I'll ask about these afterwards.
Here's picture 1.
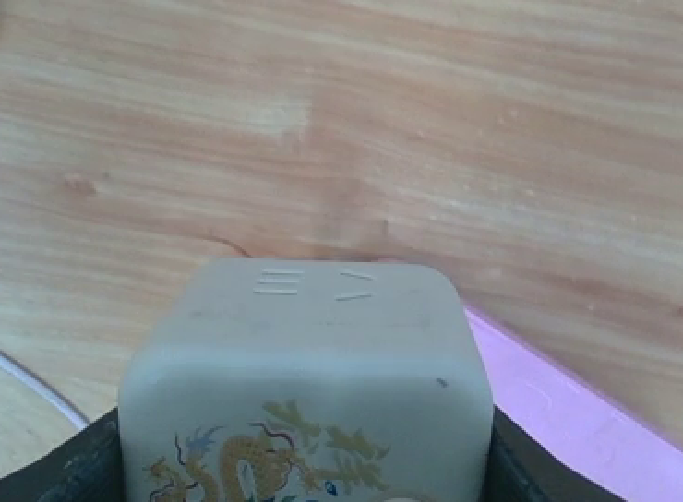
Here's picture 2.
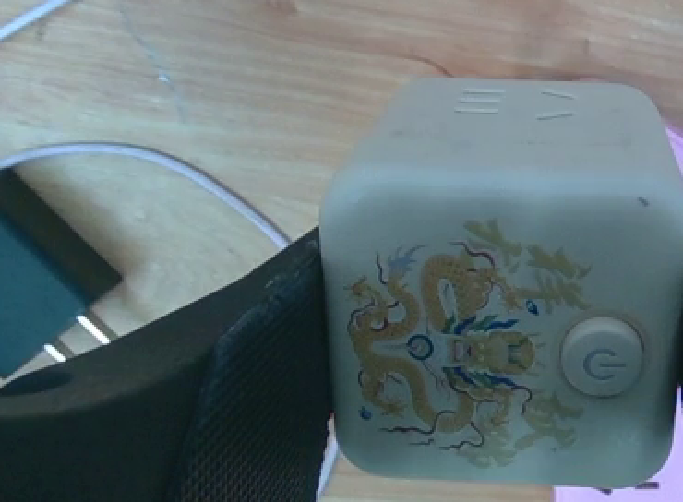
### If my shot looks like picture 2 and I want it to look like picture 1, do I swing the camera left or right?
Right.

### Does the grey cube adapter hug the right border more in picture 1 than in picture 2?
No.

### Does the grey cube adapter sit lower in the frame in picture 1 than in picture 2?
Yes.

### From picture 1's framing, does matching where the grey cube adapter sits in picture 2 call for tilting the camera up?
No.

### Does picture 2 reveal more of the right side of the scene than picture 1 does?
No.

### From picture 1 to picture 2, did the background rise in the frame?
Yes.

